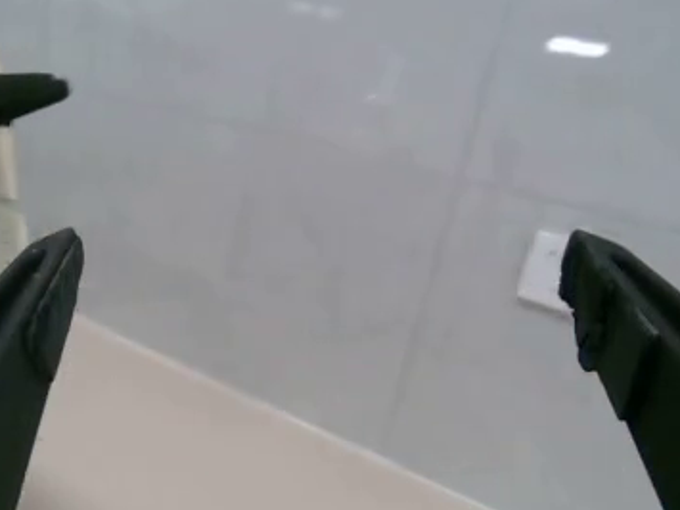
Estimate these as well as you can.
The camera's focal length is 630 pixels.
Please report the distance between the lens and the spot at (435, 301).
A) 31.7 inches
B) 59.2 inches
A
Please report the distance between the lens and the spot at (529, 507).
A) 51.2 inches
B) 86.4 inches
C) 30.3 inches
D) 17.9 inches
C
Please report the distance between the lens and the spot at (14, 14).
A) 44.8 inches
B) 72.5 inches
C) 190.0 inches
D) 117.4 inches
A
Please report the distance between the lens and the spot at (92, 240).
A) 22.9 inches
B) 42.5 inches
B
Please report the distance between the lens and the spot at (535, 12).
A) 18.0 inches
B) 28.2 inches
B
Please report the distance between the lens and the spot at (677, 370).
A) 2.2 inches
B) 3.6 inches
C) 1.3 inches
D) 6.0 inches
B
